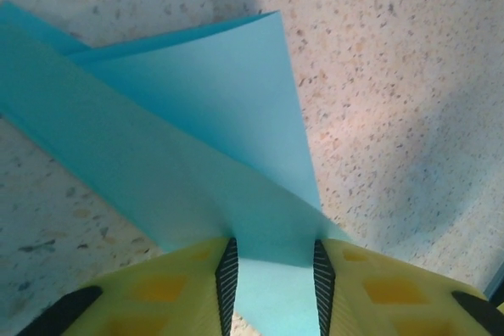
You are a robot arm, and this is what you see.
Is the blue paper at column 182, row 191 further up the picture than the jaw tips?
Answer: Yes
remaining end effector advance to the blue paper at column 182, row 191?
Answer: 0.8 centimetres
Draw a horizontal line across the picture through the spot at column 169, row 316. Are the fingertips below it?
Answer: No
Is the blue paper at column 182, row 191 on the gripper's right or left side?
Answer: Left
